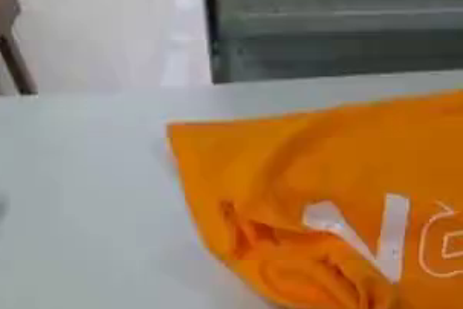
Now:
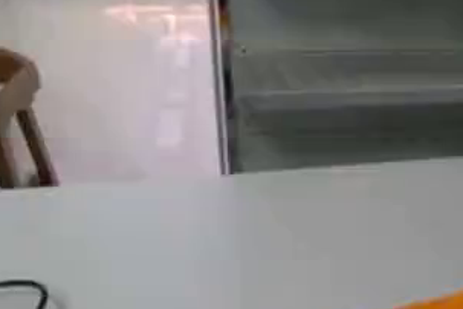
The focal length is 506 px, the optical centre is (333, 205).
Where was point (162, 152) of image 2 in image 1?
[155, 86]
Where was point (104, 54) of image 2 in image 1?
out of view
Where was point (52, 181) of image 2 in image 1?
hidden
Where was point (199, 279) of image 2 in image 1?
[149, 182]
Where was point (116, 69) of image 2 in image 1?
out of view
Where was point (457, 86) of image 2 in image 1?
[458, 10]
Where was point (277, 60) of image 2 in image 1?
out of view
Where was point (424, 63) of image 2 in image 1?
out of view
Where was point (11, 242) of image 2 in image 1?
out of view
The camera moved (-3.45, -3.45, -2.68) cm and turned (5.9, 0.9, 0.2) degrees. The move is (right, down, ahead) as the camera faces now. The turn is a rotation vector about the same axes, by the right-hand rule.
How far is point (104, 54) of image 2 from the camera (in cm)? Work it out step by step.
Same point in image 1: out of view, so can't triangulate
Depth by eye ≈ 150.3 cm
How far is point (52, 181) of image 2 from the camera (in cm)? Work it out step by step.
Same point in image 1: hidden, so can't triangulate
Depth by eye ≈ 128.0 cm
